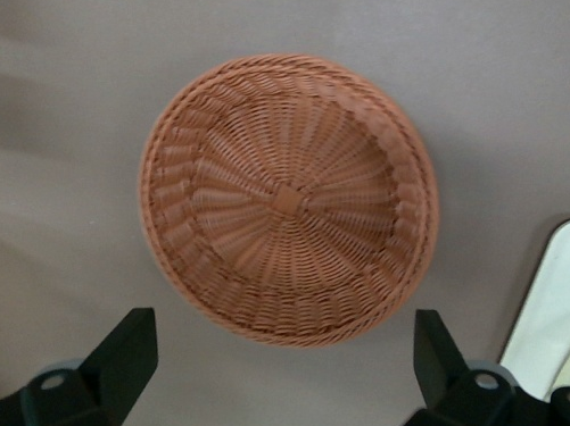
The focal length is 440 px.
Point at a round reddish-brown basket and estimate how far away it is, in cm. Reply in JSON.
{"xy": [289, 189], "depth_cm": 45.2}
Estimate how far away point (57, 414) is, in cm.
9.3
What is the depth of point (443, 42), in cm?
41.6
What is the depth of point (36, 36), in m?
0.477
